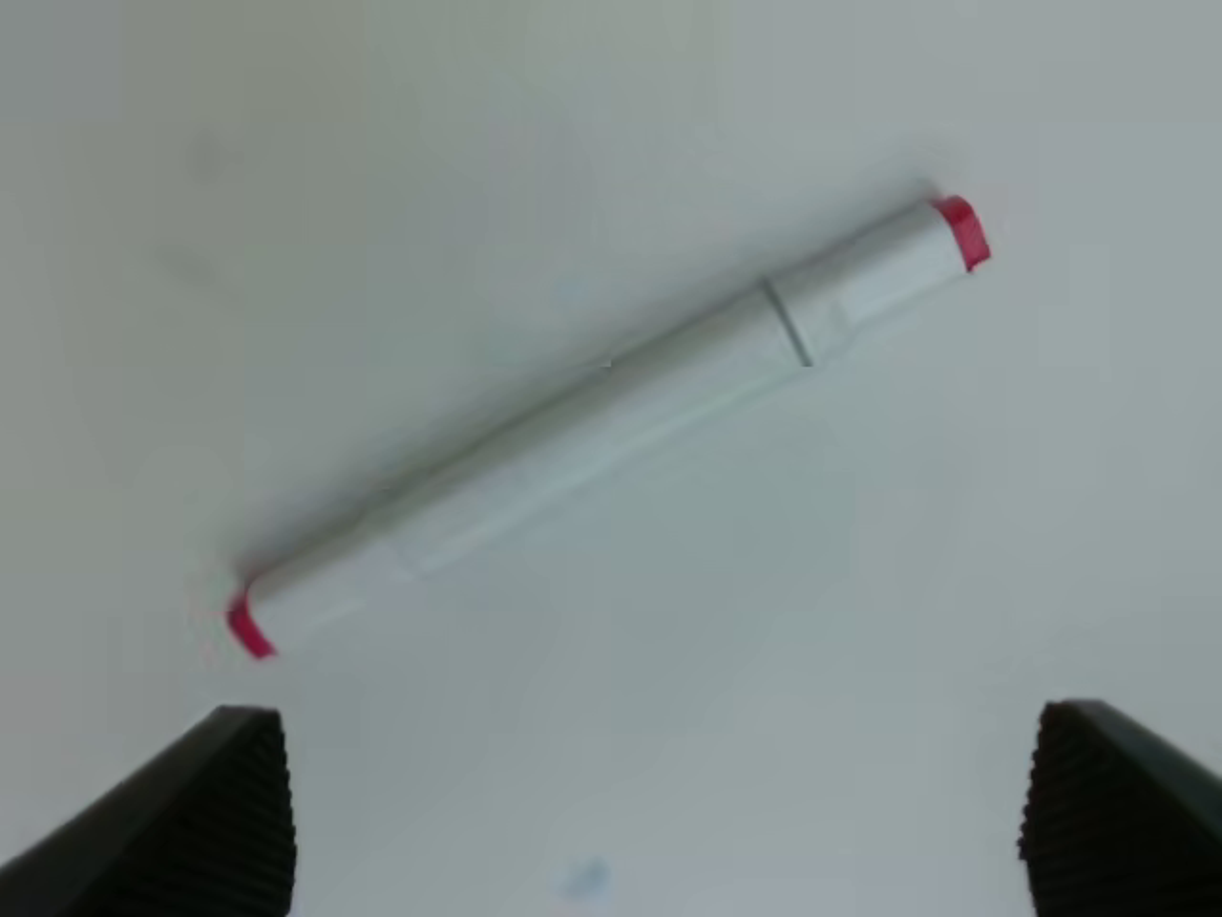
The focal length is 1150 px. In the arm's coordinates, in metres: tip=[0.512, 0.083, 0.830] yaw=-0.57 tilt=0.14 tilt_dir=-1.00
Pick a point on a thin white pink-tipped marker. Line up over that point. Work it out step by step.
Thin white pink-tipped marker: at (608, 421)
Spot straight below the gripper: (560, 362)
Error right in the image ≈ 0.009 m
Error up in the image ≈ -0.012 m
Image right, in the arm's axes = (cos(yaw), sin(yaw)) = (cos(-0.57), sin(-0.57)) = (0.842, -0.540)
Image up, in the arm's axes = (-sin(yaw), cos(yaw)) = (0.540, 0.842)
Move = error right × image right + error up × image up = 0.009 × (0.842, -0.540) + (-0.012) × (0.540, 0.842) = (0.001, -0.015) m
Target = tip + move = (0.512, 0.083) + (0.001, -0.015) = (0.513, 0.068) m
Distance to move = √(0.001² + (-0.015)²) = 0.015 m
Already lined up (within 0.02 m)? 0.015 < 0.02, so yes
